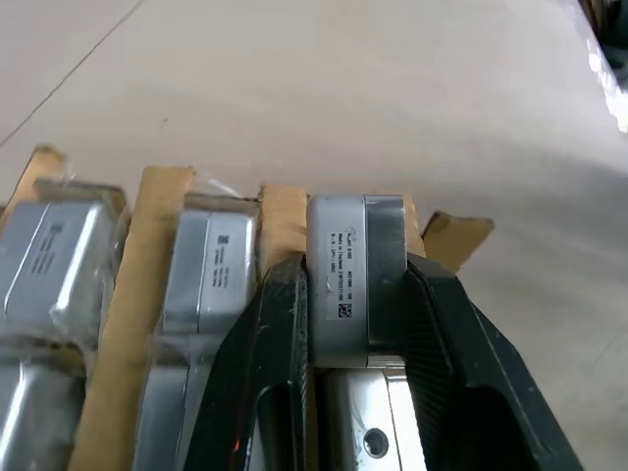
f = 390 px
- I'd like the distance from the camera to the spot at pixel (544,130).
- Roughly 27.3 cm.
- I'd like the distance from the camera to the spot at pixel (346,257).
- Roughly 8.5 cm.
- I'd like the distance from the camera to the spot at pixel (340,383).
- Roughly 9.2 cm.
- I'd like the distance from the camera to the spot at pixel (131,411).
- Roughly 9.4 cm.
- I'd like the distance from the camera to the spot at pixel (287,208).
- Roughly 13.8 cm.
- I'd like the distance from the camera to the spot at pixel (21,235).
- Roughly 11.1 cm.
